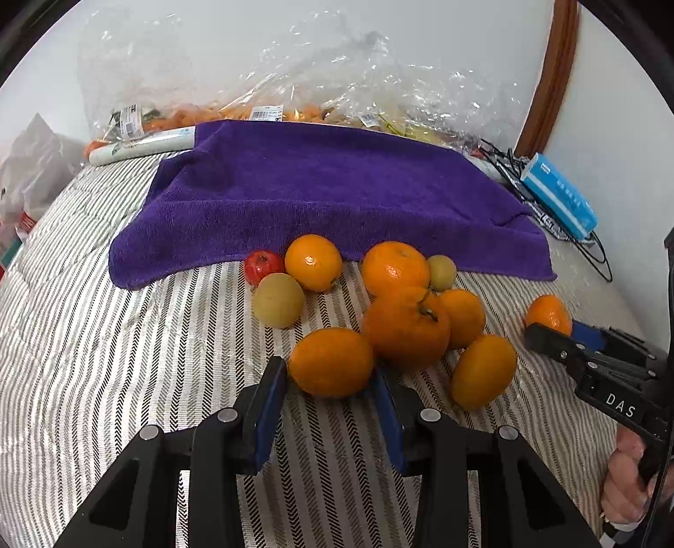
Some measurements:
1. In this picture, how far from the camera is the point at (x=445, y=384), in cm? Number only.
12.7
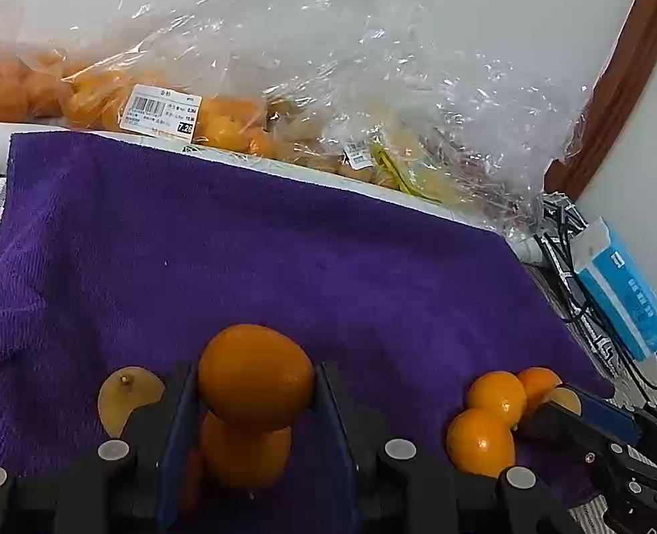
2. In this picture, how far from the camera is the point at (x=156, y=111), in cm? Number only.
25.4
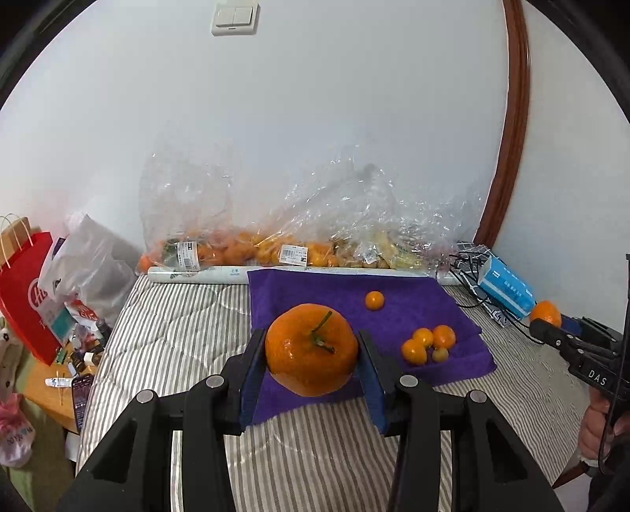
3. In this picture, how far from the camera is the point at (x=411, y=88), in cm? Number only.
40.1
